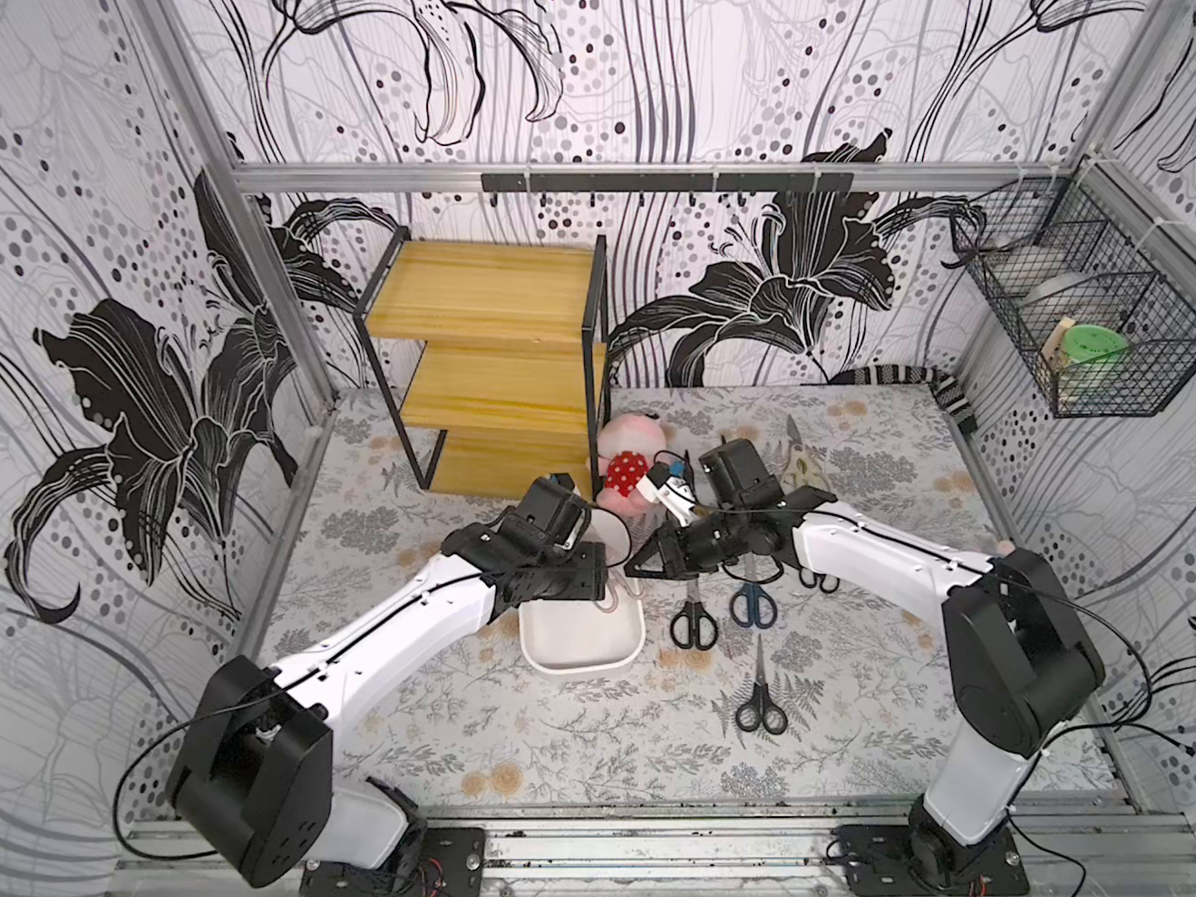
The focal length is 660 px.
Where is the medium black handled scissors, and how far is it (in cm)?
(760, 710), 85.8 cm
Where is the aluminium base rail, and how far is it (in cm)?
(611, 856), 76.7 cm
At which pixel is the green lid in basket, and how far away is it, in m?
(1084, 342), 0.812 m
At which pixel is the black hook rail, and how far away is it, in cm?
(491, 181), 92.1 cm
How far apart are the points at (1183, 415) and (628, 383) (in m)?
0.81
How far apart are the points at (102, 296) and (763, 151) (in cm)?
83.9
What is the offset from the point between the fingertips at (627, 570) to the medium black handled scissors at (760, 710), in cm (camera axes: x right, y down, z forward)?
17.2, 18.2, 0.6
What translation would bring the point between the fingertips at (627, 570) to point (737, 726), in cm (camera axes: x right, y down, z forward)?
14.1, 19.9, -0.1
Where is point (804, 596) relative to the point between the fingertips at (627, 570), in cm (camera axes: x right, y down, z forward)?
26.2, 5.8, 11.6
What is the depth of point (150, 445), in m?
0.81
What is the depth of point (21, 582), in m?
0.64
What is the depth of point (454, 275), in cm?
93.1
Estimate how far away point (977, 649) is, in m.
0.48
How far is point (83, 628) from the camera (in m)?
0.72
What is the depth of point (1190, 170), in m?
0.78
